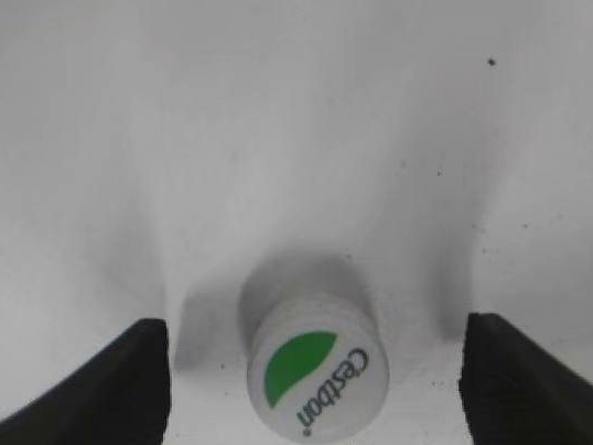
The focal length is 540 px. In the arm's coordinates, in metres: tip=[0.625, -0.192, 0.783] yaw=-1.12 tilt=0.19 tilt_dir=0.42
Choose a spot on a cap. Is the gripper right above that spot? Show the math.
Cap: pixel (315, 377)
Where the gripper would land: (319, 357)
Offset right in the picture ≈ 0.000 m
Offset up in the picture ≈ -0.001 m
Picture right, in the arm's axes = (cos(yaw), sin(yaw)) = (cos(-1.12), sin(-1.12)) = (0.436, -0.900)
Picture up, in the arm's axes = (-sin(yaw), cos(yaw)) = (0.900, 0.436)
Move = offset right × picture right + offset up × picture up = 0.000 × (0.436, -0.900) + (-0.001) × (0.900, 0.436) = (-0.001, 0.000) m
Goal = tip + move = (0.625, -0.192) + (-0.001, 0.000) = (0.624, -0.192) m
Distance to move = √((-0.001)² + 0.000²) = 0.001 m
Lined up (within 0.02 m)? 0.001 < 0.02, so yes
